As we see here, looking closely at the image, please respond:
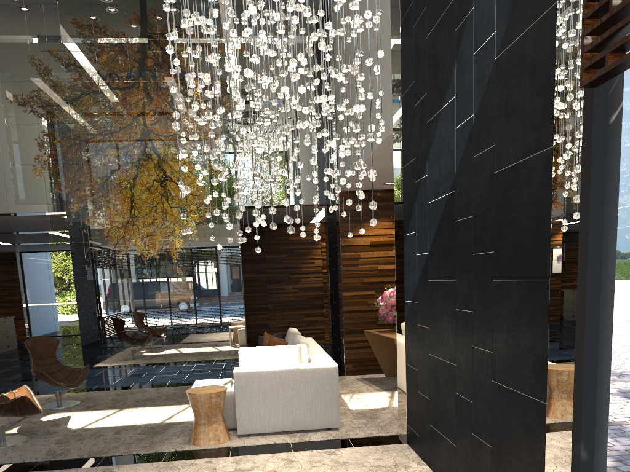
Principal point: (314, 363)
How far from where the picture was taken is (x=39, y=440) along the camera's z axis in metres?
5.45

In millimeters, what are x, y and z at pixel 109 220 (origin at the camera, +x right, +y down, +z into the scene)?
(-3099, -2156, 7989)

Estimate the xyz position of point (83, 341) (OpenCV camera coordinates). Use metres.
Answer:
(-3.97, -0.38, 9.10)

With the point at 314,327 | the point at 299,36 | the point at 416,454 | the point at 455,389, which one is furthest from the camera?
the point at 314,327

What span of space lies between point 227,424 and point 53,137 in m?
5.39

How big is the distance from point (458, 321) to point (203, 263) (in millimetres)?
6536

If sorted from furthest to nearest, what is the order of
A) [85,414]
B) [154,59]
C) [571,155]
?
[154,59]
[85,414]
[571,155]

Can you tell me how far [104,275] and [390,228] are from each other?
4.41 m

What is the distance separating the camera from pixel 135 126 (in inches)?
308

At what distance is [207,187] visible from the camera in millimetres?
8069

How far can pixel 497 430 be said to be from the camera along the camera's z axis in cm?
294

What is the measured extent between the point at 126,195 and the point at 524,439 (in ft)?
23.6

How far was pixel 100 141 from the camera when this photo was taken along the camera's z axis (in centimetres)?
781

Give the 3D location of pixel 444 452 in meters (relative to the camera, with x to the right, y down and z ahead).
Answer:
(0.94, 0.65, 3.84)

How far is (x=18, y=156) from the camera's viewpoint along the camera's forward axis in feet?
25.3

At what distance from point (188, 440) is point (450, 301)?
9.70ft

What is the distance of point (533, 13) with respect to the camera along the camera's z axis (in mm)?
2324

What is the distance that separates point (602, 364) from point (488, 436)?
45.1 inches

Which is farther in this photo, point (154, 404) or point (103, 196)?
point (103, 196)

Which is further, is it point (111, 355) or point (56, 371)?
point (111, 355)

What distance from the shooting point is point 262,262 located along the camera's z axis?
12090 millimetres

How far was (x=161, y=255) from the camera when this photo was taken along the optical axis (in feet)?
26.7

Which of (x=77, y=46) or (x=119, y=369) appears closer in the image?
(x=77, y=46)
